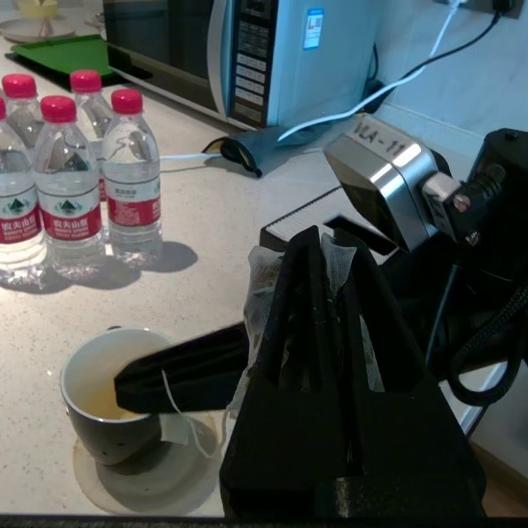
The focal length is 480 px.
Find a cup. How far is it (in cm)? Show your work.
Location: (116, 431)
Edge pixels: (104, 464), (118, 327)
Size in pixels = √((118 - 104)² + (464 - 327)²) = 138 px
Real size ≈ 10.4 cm
Depth = focal length × real size / size in pixels = 480 × 10.4 / 138 = 36.2 cm
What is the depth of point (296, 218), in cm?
45.8
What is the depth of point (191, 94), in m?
0.933
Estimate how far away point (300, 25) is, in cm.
77.5
